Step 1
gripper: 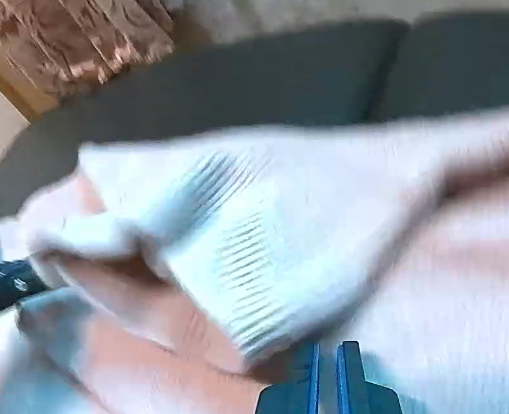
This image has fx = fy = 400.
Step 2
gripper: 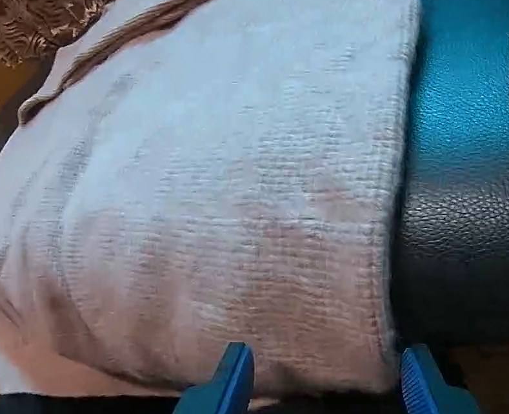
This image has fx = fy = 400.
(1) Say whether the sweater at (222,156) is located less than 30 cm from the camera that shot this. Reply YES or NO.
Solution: YES
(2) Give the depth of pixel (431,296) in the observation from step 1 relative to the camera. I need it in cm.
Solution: 12.6 cm
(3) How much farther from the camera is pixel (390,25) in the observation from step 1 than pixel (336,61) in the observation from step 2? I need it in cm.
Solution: 12.7 cm
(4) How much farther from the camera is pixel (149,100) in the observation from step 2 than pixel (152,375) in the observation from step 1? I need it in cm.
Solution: 6.9 cm
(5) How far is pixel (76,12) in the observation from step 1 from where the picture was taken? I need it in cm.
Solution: 50.9 cm
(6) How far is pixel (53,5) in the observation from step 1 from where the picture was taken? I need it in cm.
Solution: 50.8 cm
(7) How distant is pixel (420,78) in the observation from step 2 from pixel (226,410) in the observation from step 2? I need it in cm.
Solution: 13.8 cm
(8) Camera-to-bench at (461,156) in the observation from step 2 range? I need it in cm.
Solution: 11.7 cm
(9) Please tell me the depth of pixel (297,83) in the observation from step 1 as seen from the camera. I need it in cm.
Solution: 29.8 cm
